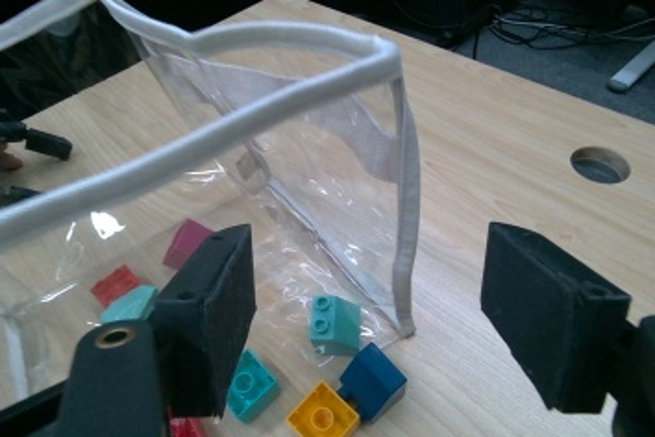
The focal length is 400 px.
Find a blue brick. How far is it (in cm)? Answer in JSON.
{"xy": [372, 380], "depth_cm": 23.8}
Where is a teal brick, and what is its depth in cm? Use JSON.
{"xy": [335, 324], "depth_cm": 26.2}
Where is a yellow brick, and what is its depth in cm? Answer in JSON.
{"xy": [322, 417], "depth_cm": 24.0}
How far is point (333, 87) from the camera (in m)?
0.13
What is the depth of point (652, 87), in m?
1.38
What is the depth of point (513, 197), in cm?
35.1
